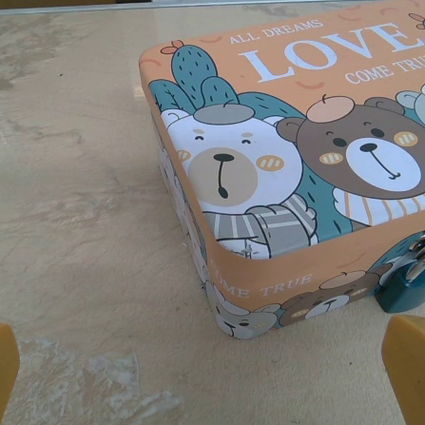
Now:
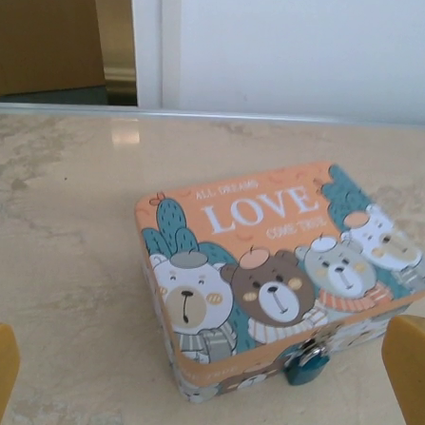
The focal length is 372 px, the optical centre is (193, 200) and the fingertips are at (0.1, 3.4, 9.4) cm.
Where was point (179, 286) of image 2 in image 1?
[209, 148]
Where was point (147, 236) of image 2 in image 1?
[157, 89]
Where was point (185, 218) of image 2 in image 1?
[215, 66]
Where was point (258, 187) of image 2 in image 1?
[323, 27]
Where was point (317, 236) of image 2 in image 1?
out of view
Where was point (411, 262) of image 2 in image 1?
out of view
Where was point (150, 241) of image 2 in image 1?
[162, 95]
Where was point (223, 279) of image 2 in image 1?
[283, 136]
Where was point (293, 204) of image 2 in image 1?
[382, 43]
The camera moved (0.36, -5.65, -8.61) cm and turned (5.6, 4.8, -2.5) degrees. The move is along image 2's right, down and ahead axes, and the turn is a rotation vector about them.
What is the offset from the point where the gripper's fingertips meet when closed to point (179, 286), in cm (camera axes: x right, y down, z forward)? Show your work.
In image 1: (209, 148)
Lens distortion: small
With the camera's turn undone = (209, 148) rotated by (-5.6, -4.8, 2.5) degrees = (179, 185)
Parallax in y = 185 - 286 = -101 px
Pixels from centre = 185 - 200 = -15 px
Depth = (focal length * move down - pixels from centre * move ahead) / parallax = (372 * (-5.65) - (-15) * (-8.61)) / (-101) = (-2101.8 - 129.15) / (-101) = -2230.95 / (-101) = 22.1 cm
Right of the camera = (x - centre x) * depth / focal length = (179 - 193) * 22.1 / 372 = -0.8 cm
Down from the camera = (y - centre y) * depth / focal length = (286 - 200) * 22.1 / 372 = 5.1 cm
From the fingertips = (right, down, depth) - fingertips = (-0.8, 5.1, 22.1) - (0.1, 3.4, 9.4) = (-0.9, 1.7, 12.7) cm
Between the fingers? no
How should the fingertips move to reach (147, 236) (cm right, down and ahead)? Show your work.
In image 1: (157, 89)
Lens distortion: small
With the camera's turn undone = (157, 89) rotated by (-5.6, -4.8, 2.5) degrees = (131, 125)
Parallax in y = 125 - 236 = -111 px
Pixels from centre = 125 - 200 = -75 px
Depth = (focal length * move down - pixels from centre * move ahead) / parallax = (372 * (-5.65) - (-75) * (-8.61)) / (-111) = (-2101.8 - 645.75) / (-111) = -2747.55 / (-111) = 24.8 cm
Right of the camera = (x - centre x) * depth / focal length = (147 - 193) * 24.8 / 372 = -3.1 cm
Down from the camera = (y - centre y) * depth / focal length = (236 - 200) * 24.8 / 372 = 2.4 cm
From the fingertips = (right, down, depth) - fingertips = (-3.1, 2.4, 24.8) - (0.1, 3.4, 9.4) = (-3.2, -1.0, 15.4) cm
Between the fingers? no
